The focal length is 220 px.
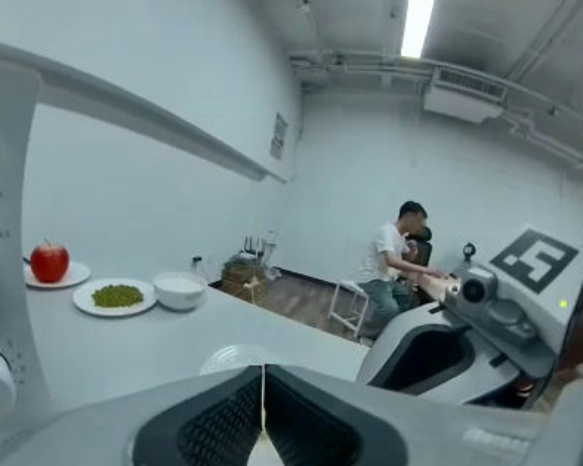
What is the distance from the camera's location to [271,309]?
222.6cm

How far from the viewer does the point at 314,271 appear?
3.48 metres

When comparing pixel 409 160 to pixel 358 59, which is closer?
pixel 358 59

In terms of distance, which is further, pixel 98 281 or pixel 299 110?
pixel 299 110

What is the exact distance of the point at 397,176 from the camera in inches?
124.11

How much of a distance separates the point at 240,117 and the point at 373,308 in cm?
207.7

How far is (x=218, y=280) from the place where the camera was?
2392mm

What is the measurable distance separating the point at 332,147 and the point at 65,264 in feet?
11.58

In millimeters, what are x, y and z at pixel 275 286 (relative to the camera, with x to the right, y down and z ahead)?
(-206, 722, 2961)

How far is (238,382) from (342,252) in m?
3.39

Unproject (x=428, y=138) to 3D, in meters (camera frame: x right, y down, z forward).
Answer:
(2.030, -1.420, 3.012)

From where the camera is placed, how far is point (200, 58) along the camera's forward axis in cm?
130.0

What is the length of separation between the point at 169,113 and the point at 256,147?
1.23m

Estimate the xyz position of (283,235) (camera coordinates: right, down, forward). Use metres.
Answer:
(-0.130, 0.045, 3.609)

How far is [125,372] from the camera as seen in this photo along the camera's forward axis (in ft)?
0.59

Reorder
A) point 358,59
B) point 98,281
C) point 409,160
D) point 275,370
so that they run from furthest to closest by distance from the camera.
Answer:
point 409,160
point 358,59
point 98,281
point 275,370

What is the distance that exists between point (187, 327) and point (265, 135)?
2.52 meters

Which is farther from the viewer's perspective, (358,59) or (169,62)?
(358,59)

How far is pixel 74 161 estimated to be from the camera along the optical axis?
2.697 ft

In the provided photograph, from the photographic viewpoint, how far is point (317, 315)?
229.9 centimetres

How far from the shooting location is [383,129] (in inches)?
124.76

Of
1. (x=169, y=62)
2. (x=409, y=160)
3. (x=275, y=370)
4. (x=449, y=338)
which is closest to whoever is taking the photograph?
(x=275, y=370)

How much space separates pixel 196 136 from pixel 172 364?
1828mm
